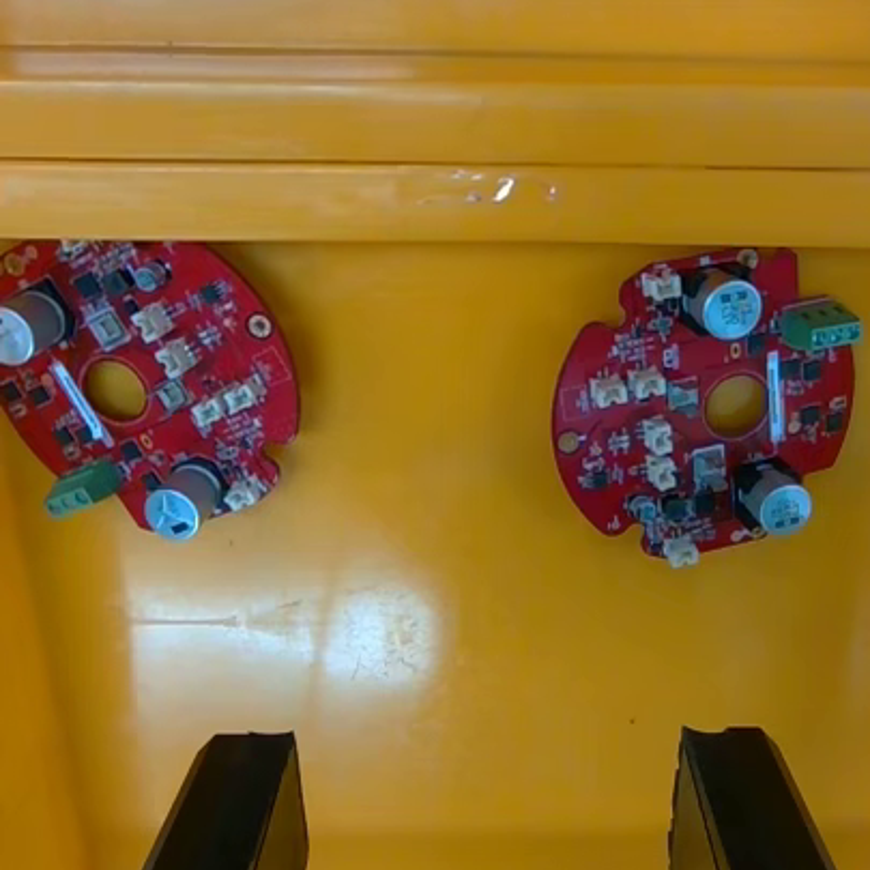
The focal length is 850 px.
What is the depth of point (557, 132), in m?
0.159
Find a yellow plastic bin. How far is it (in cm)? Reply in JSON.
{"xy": [435, 39], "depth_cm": 21.3}
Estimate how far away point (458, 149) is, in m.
0.160
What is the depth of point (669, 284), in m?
0.220
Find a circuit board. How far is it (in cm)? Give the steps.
Pixel: (628, 426)
Edge pixels: (552, 416), (852, 388)
Size in pixels = sqrt((852 - 552)^2 + (416 - 388)^2) = 301 px
Actual size ≈ 9.0 cm
Distance = focal length * actual size / size in pixels = 850 * 9.0 / 301 = 25.4 cm
